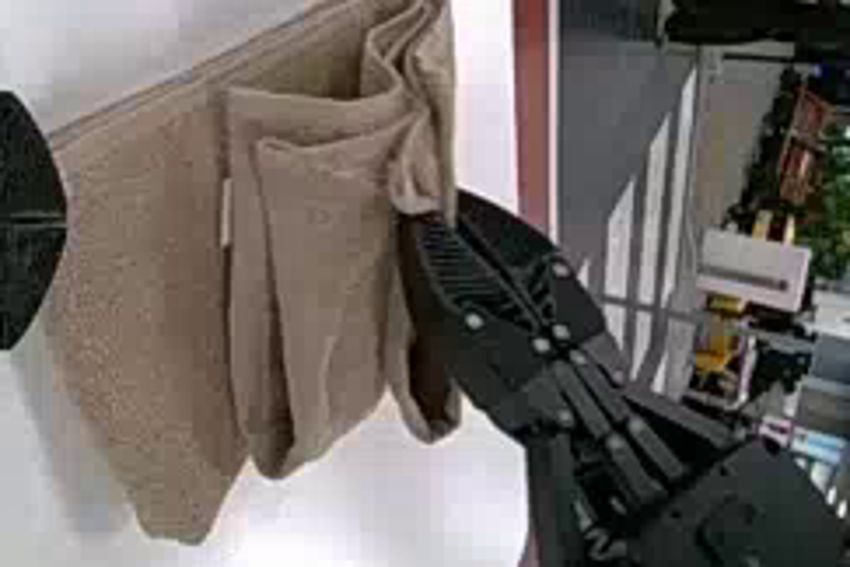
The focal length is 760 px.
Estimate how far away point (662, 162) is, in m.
5.40
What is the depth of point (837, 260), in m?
8.93
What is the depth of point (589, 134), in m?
3.78
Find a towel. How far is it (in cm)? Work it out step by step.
Position in the image: (243, 176)
Endpoints: (59, 360), (453, 189)
Apparent span = sqrt((453 - 59)^2 + (360 - 189)^2) = 430 px
True span ≈ 15.3 cm
Distance from the camera = focal length * true span / apparent span = 760 * 15.3 / 430 = 27.0 cm
